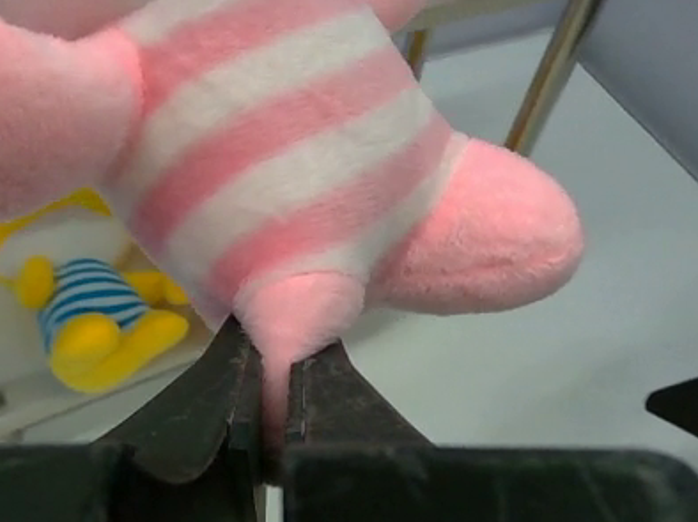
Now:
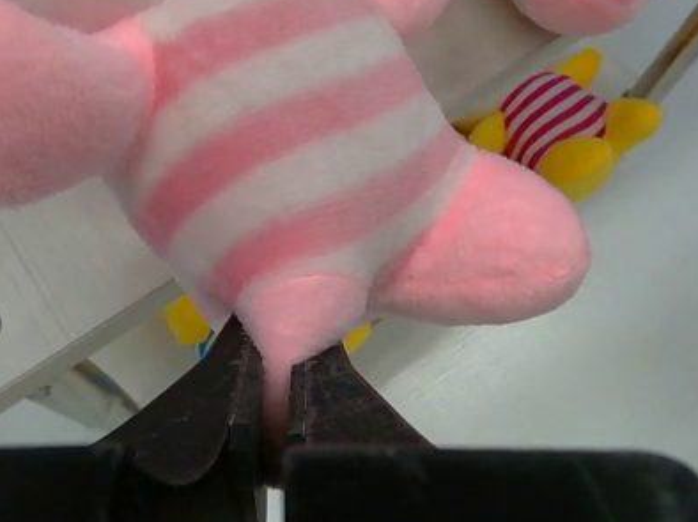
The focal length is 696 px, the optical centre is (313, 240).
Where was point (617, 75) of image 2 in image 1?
hidden
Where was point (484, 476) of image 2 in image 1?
on the gripper
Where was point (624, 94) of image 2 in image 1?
hidden
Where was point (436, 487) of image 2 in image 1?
on the gripper
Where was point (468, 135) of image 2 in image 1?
hidden
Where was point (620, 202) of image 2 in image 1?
hidden
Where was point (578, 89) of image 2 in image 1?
hidden
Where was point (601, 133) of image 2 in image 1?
hidden
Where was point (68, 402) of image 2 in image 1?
out of view
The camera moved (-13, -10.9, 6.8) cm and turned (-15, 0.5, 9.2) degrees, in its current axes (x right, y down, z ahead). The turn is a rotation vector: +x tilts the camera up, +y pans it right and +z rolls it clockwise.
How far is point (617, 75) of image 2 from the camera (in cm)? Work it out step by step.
Same point in image 1: hidden, so can't triangulate
Estimated depth ≈ 57.9 cm
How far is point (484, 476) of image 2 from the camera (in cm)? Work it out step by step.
Same point in image 1: it moves with the camera, so can't triangulate
Estimated depth ≈ 3.2 cm
